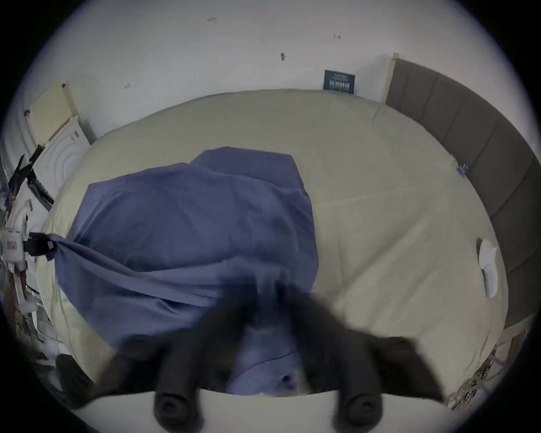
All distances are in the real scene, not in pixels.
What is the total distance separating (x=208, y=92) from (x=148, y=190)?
0.814 metres

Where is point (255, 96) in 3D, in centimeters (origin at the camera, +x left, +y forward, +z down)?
(6.5, 56.9, -52.4)

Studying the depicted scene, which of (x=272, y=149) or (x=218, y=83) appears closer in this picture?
(x=272, y=149)

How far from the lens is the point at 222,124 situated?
393mm

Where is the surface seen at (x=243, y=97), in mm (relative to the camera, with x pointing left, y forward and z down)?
(121, 577, -532)

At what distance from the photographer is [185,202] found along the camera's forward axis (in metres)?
0.198

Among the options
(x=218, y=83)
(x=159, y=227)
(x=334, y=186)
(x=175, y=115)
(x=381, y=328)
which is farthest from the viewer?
(x=218, y=83)

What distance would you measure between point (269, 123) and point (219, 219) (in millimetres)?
315

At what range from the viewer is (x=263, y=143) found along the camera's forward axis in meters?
0.314

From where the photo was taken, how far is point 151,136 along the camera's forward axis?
42.7cm

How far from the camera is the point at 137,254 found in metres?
0.168

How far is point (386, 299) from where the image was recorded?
0.140 metres

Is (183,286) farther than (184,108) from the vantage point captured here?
No

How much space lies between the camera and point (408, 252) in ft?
0.541

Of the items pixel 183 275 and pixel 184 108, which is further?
pixel 184 108

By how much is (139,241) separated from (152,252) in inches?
1.26

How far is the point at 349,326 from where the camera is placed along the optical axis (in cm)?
13.2

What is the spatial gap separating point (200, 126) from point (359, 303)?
1.796ft

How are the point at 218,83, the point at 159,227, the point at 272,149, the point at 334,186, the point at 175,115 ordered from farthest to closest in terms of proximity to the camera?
the point at 218,83 → the point at 175,115 → the point at 272,149 → the point at 334,186 → the point at 159,227

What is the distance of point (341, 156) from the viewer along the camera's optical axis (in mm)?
277

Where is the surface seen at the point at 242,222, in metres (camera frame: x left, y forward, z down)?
(0.033, 0.184, 0.006)

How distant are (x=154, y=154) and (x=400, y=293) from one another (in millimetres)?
578

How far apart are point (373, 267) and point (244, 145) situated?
0.317 meters
